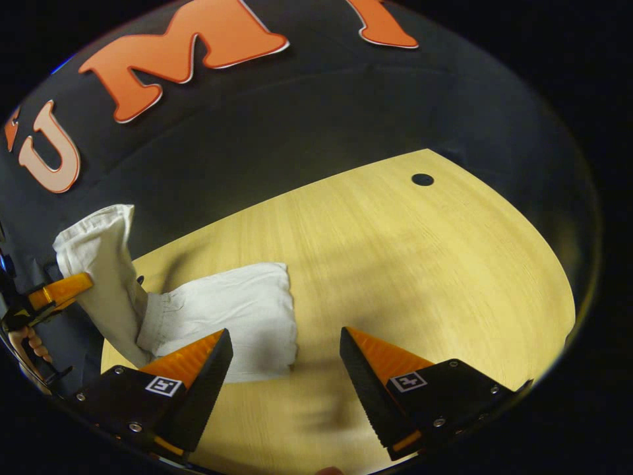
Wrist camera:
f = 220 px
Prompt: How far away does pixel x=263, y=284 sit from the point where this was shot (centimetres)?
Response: ~32.2 centimetres.

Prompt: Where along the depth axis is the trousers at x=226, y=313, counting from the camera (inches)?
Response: ~11.6 inches.

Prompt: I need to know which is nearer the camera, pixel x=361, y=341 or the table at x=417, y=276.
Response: Pixel x=361, y=341.

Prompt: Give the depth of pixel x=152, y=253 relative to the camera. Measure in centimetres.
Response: ~58.0 centimetres.

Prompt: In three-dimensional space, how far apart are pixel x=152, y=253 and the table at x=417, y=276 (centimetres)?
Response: ~78.3 centimetres.

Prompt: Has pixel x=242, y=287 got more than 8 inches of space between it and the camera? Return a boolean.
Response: True

